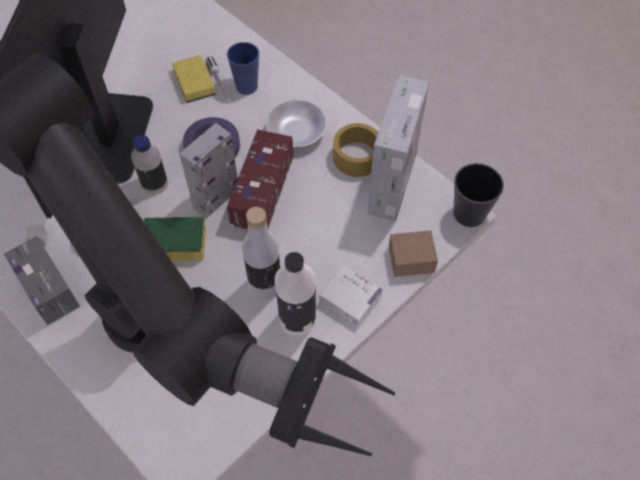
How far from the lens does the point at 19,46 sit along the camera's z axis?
3.788 ft

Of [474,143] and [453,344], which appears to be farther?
[474,143]

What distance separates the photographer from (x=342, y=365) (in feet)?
3.055

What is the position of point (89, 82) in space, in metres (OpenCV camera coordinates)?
(-0.413, -0.283, 1.373)

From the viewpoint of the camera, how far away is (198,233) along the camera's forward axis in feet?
4.554

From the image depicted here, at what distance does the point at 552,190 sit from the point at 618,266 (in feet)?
1.032

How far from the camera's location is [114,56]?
1.666 m

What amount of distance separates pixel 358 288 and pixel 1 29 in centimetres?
102.3

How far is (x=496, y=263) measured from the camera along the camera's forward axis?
228.4 centimetres

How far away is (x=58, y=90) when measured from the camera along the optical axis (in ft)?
2.935

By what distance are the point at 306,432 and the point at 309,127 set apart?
0.795m

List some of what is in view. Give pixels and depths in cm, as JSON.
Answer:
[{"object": "box", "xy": [210, 169], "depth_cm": 135.6}]

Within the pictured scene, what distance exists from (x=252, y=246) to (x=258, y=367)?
1.126ft

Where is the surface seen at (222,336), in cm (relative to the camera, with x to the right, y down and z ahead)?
(-11.9, 11.7, 93.1)

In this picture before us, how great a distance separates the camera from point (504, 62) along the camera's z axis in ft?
8.865

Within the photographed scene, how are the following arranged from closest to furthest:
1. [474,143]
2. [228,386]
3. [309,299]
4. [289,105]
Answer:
[228,386]
[309,299]
[289,105]
[474,143]

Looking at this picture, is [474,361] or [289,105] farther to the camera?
[474,361]

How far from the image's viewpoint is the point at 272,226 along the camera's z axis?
4.730 feet
